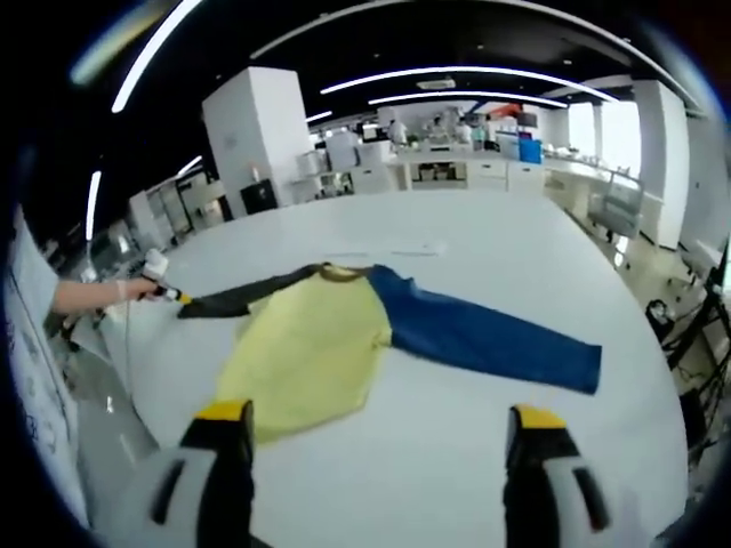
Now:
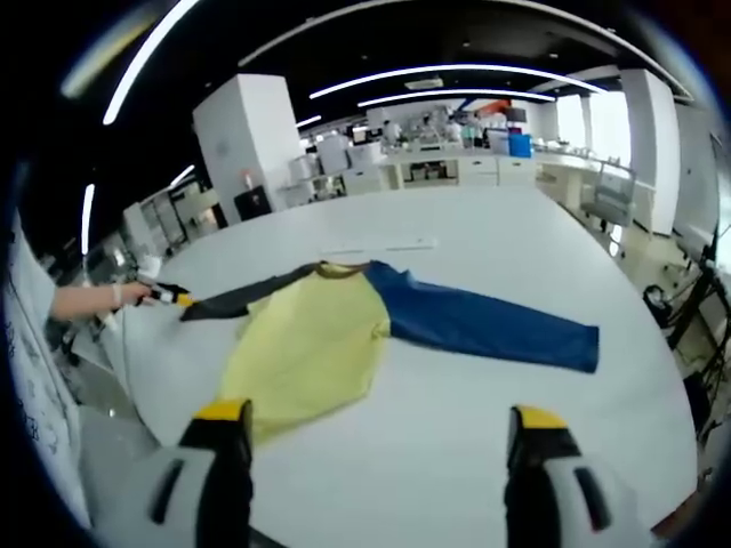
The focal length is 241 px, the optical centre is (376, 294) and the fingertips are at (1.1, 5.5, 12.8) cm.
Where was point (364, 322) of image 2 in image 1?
[365, 329]
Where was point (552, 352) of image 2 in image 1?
[553, 370]
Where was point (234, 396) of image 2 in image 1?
[232, 397]
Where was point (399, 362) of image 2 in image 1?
[399, 373]
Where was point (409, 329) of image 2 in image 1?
[410, 339]
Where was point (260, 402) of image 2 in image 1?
[259, 405]
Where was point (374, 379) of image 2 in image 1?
[371, 391]
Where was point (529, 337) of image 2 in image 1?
[531, 354]
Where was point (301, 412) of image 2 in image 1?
[296, 420]
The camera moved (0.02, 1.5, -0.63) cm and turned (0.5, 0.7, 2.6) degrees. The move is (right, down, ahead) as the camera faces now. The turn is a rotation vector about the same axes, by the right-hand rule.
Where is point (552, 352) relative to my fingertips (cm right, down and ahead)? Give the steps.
Match in image 1: (553, 370)
Lens distortion: too large to triangulate
Estimated depth: about 24.6 cm
Right of the camera: about 22.8 cm
Down from the camera: about 7.6 cm
From the fingertips = (right, down, depth) - fingertips = (22.8, 7.6, 24.6) - (1.1, 5.5, 12.8) = (21.7, 2.1, 11.8) cm
If I closed now, would that point be between the fingertips? no
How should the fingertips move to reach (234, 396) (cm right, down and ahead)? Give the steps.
Match in image 1: (232, 397)
Lens distortion: too large to triangulate
Estimated depth: about 26.2 cm
Right of the camera: about -19.1 cm
Down from the camera: about 13.8 cm
From the fingertips = (right, down, depth) - fingertips = (-19.1, 13.8, 26.2) - (1.1, 5.5, 12.8) = (-20.2, 8.3, 13.4) cm
If I closed now, would that point be between the fingertips? no
